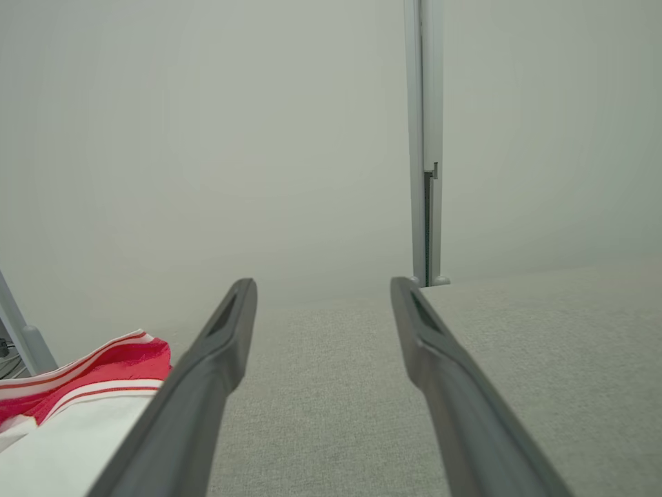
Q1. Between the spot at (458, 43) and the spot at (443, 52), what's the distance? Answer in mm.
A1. 30

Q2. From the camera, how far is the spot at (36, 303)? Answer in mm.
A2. 786

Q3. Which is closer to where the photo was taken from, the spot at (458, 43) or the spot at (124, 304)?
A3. spot at (458, 43)

